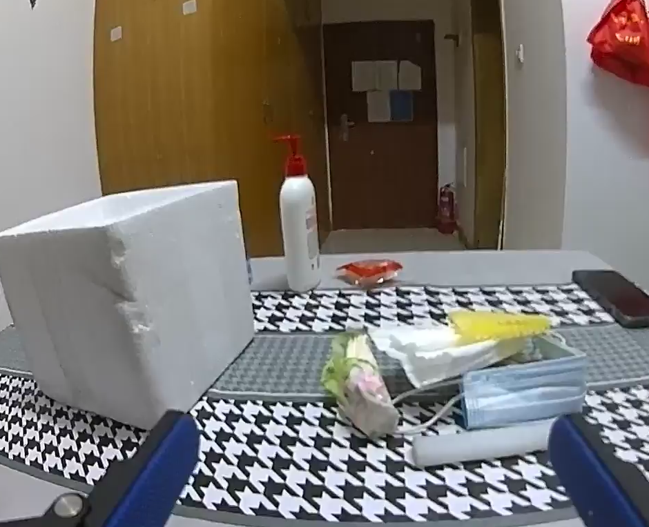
The spot at 485,223 is at a depth of 2.80 m.
Straight-line distance, the spot at 575,164 to the spot at 259,203: 1.44 m.
In camera coordinates, the spot at 329,220 has a depth of 4.01 m.
Between the spot at 112,421 and the spot at 230,303, the greater distance from the camera belongs to the spot at 230,303.
